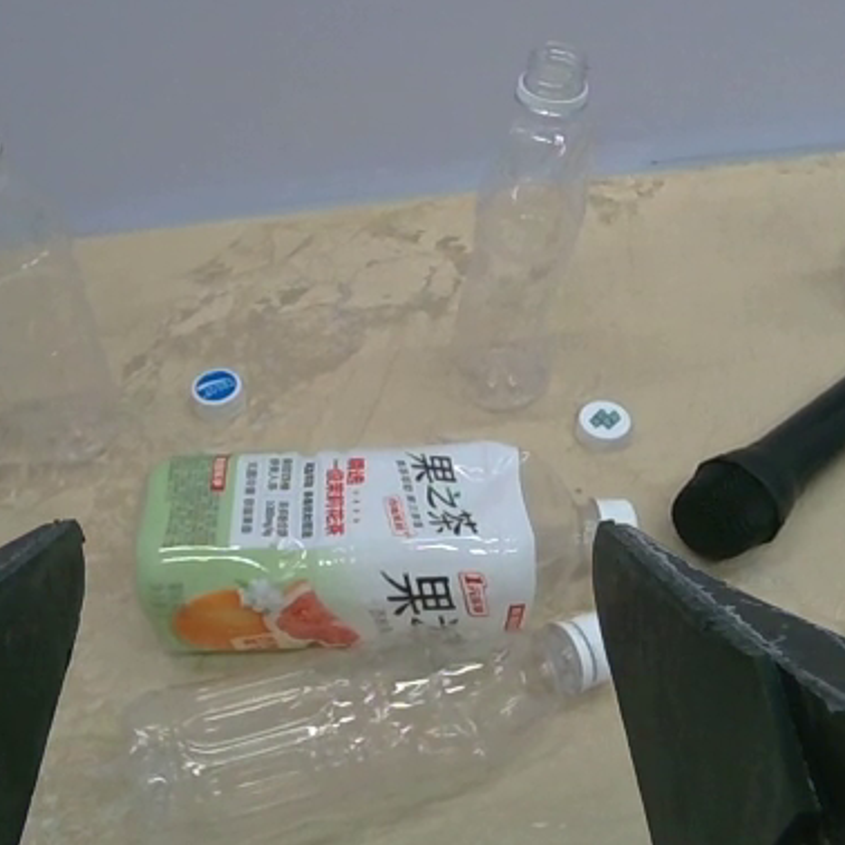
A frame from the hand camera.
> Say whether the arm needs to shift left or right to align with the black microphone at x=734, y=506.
right
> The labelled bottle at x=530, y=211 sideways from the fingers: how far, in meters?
0.080 meters right
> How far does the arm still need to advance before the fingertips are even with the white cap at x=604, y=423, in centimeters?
about 23.6 centimeters
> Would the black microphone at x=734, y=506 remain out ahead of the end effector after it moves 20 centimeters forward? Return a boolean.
false
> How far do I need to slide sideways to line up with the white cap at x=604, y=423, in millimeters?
135 millimeters right
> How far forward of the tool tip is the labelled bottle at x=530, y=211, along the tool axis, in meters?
about 0.260 meters
